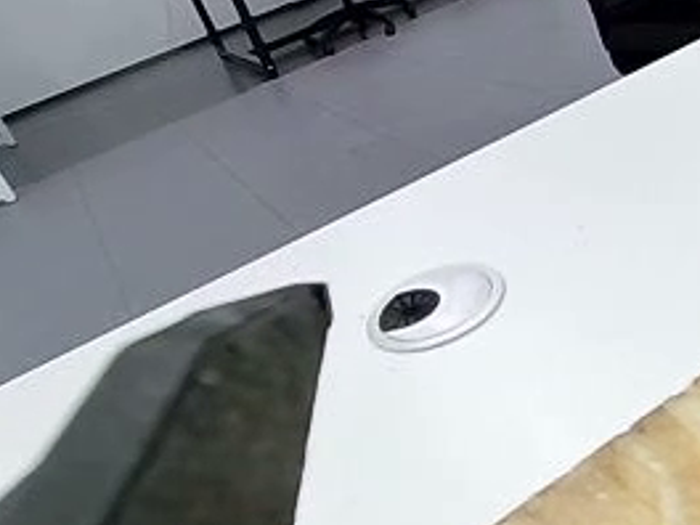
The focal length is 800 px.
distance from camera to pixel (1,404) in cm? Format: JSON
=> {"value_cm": 40.4}
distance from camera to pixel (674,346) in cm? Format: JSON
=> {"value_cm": 26.1}
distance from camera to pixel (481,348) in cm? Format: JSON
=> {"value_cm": 30.2}
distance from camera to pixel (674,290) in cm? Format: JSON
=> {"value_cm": 28.8}
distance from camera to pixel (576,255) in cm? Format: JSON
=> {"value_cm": 33.2}
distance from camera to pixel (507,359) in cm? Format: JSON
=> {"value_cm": 29.2}
